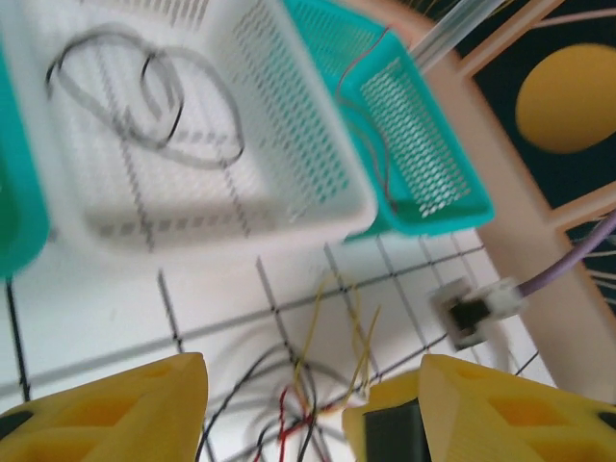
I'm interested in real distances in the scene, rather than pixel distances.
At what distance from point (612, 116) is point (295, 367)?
64.7 cm

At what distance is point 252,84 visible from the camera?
1.444 feet

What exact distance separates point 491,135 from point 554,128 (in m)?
0.109

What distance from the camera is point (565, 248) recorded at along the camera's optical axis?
674 millimetres

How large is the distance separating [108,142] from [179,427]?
1.066 feet

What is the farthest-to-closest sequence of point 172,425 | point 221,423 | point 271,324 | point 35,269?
1. point 271,324
2. point 221,423
3. point 35,269
4. point 172,425

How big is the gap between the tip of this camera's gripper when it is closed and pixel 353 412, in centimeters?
18.2

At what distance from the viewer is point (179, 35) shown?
44.8 cm

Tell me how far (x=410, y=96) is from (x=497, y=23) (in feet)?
0.976

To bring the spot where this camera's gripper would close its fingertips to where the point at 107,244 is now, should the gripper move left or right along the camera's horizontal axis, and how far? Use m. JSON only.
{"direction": "left", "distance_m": 0.106}

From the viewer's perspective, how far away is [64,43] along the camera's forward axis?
1.160 ft

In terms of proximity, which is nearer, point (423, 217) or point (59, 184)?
point (59, 184)

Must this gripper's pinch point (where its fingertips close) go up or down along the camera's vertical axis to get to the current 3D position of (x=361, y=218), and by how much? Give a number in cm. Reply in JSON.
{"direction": "up", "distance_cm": 4.8}

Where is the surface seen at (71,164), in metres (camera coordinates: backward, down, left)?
(-0.308, -0.056, 0.191)

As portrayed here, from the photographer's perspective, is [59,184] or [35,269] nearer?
[59,184]

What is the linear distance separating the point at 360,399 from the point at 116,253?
0.939 feet

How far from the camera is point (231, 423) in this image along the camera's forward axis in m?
0.298

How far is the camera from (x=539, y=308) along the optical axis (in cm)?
70.9

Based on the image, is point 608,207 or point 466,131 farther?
point 466,131

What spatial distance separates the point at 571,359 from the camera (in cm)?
68.0

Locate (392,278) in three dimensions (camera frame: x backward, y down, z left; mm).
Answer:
(-500, 60, -113)

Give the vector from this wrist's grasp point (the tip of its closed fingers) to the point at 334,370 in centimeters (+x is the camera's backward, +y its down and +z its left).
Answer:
(-28.7, 10.3, -2.7)

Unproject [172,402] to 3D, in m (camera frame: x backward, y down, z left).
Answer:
(-0.071, 0.032, 0.025)

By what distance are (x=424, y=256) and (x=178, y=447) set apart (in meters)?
0.536

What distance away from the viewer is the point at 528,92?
69.3 centimetres

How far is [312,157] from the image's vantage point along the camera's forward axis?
0.395 m

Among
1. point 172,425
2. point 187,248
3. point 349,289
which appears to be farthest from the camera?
point 349,289
